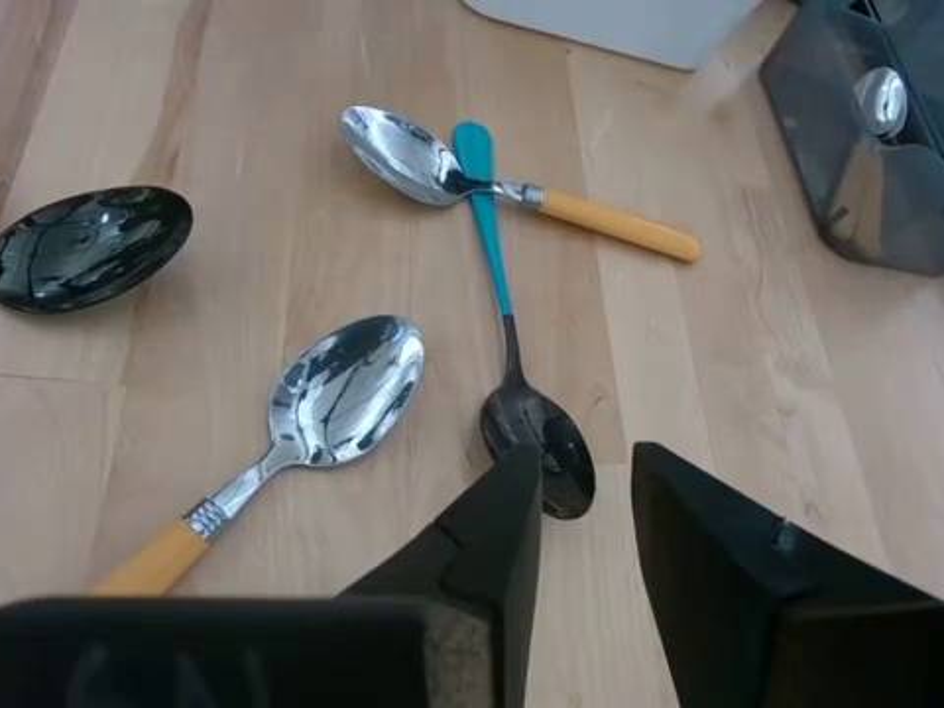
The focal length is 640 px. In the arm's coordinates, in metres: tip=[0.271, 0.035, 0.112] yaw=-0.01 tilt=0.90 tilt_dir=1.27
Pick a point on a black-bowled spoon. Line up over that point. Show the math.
Black-bowled spoon: at (83, 248)
Going straight down, the gripper lands at: (422, 580)
Error right in the image ≈ -0.122 m
Error up in the image ≈ 0.088 m
Image right, in the arm's axes = (cos(yaw), sin(yaw)) = (cos(-0.01), sin(-0.01)) = (1.000, -0.010)
Image up, in the arm's axes = (-sin(yaw), cos(yaw)) = (0.010, 1.000)
Move = error right * image right + error up * image up = -0.122 * (1.000, -0.010) + 0.088 * (0.010, 1.000) = (-0.121, 0.089) m
Goal = tip + move = (0.271, 0.035) + (-0.121, 0.089) = (0.150, 0.124) m
Distance to move = sqrt((-0.121)^2 + 0.089^2) = 0.150 m
Lined up already (within 0.02 m)? 0.150 >= 0.02, so no
